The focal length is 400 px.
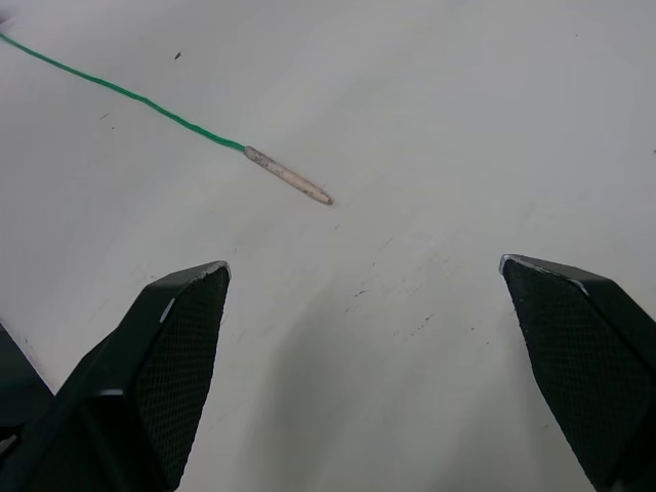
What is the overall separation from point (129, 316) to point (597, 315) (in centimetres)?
7.9

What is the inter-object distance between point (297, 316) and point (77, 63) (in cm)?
22.7

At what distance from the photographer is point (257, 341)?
12.8 cm

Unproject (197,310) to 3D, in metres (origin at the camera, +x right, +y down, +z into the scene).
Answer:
(-0.026, 0.013, 0.079)

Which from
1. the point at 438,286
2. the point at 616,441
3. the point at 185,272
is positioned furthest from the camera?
the point at 438,286

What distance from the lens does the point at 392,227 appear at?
0.463 feet

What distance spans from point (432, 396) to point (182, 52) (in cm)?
21.8

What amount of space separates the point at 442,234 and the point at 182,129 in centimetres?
13.2

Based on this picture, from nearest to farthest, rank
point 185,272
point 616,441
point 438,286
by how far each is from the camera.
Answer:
point 616,441 < point 185,272 < point 438,286

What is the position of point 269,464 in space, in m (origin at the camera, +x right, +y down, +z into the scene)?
(-0.016, 0.059, 0.106)

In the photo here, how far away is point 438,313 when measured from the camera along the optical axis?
0.404ft

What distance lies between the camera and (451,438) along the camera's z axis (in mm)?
103

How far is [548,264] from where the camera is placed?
89mm

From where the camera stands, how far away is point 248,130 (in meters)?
0.18

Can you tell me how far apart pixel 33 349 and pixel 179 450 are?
104 mm

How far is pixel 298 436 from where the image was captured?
4.33 inches

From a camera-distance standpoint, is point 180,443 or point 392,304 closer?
point 180,443

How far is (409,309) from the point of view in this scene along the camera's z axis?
0.12m

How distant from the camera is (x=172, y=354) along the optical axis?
0.07 metres

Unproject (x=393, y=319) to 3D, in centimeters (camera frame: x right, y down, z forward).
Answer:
(2.0, 2.4, 12.5)

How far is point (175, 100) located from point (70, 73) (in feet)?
0.30

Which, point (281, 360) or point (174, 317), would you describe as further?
point (281, 360)

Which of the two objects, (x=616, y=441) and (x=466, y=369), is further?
(x=466, y=369)
